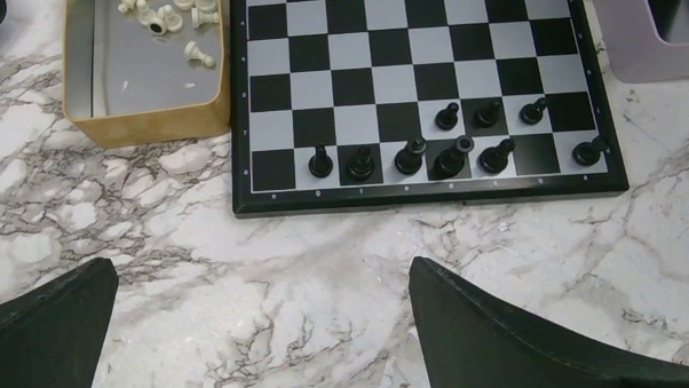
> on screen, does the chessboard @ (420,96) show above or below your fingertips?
above
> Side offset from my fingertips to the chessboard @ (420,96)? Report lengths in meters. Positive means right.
+0.111
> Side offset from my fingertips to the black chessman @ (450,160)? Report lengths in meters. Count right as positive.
+0.126
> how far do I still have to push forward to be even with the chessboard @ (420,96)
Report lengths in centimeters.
22.1
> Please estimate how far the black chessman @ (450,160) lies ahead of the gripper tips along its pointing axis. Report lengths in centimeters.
16.9
